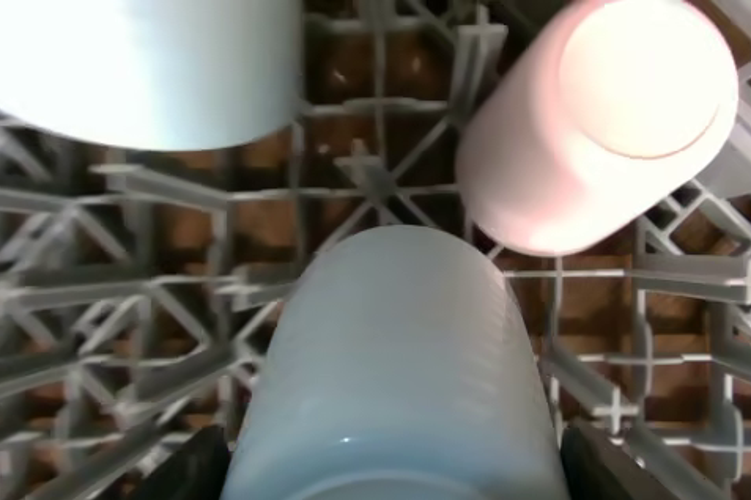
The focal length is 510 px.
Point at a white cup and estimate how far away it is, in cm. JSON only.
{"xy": [603, 120], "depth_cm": 13.2}
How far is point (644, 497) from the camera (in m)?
0.074
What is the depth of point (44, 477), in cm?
25.4
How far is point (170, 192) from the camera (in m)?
0.184
